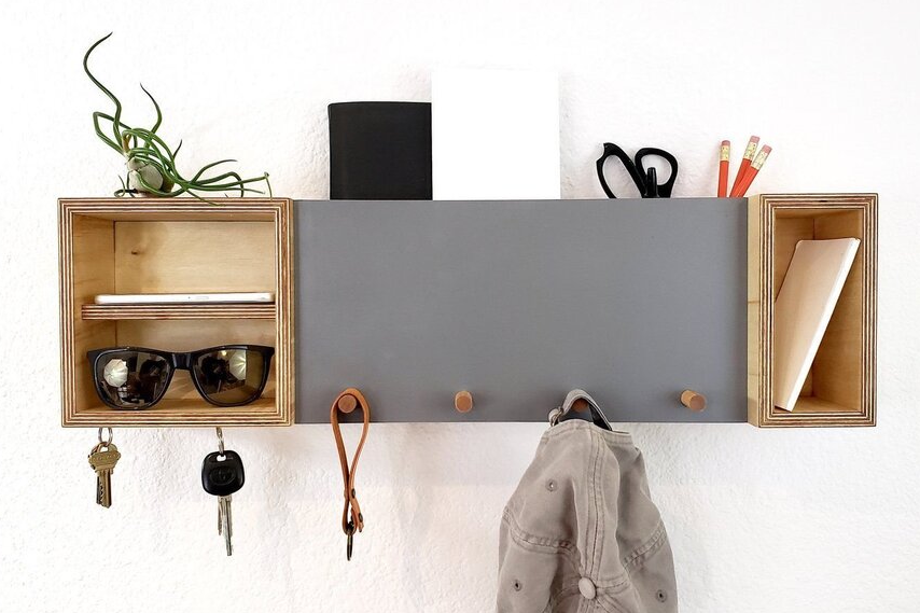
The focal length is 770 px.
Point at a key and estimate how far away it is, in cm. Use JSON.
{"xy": [224, 487], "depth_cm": 63.4}
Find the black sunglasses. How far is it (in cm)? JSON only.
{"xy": [158, 367], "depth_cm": 60.3}
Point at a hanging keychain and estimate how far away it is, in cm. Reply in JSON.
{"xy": [347, 470], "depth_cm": 61.3}
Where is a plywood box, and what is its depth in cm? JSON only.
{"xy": [849, 319], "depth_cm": 59.5}
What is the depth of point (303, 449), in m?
0.683
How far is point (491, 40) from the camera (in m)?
0.669
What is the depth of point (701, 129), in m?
0.671
